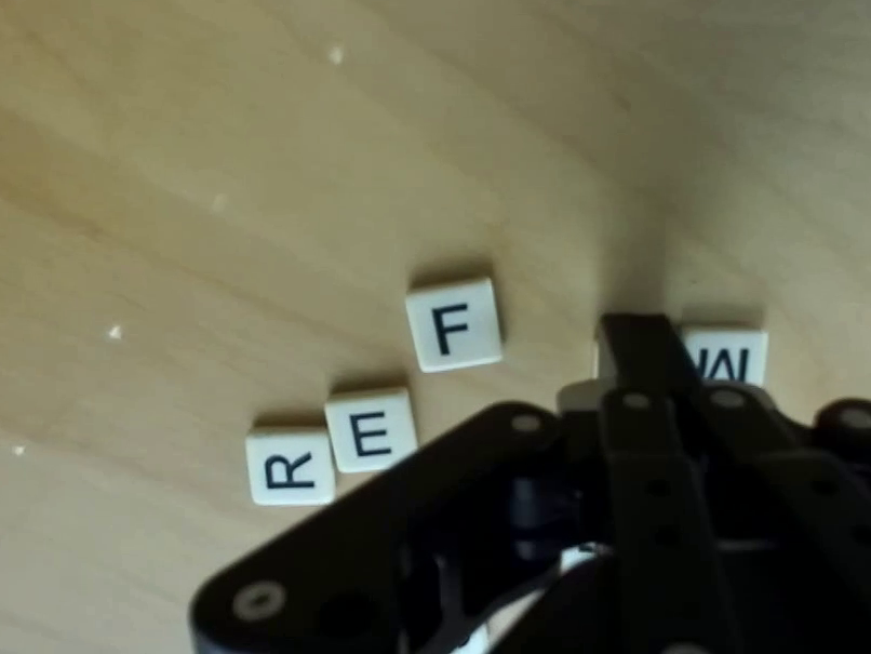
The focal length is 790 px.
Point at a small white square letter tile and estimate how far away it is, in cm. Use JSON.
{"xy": [289, 452], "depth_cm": 18.2}
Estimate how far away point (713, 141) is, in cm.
16.3
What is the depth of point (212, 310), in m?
0.174
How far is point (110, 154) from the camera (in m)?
0.163
